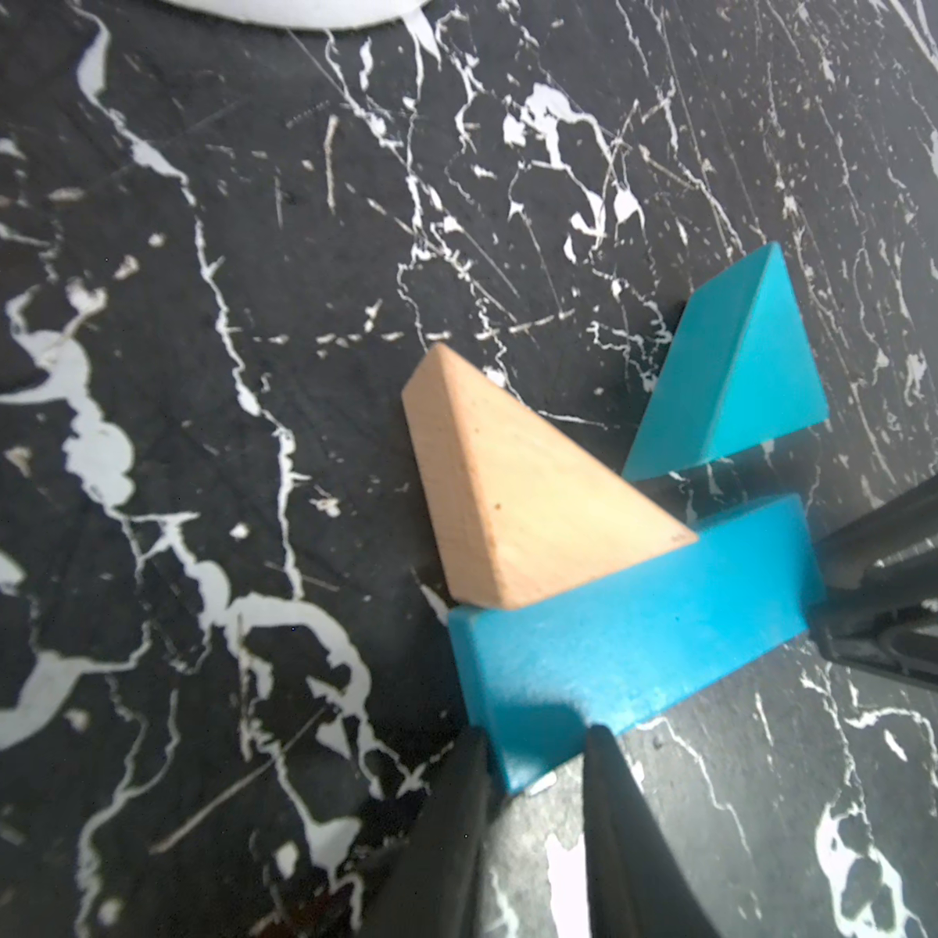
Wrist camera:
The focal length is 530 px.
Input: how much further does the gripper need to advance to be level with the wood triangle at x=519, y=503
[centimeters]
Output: 1.2 cm.
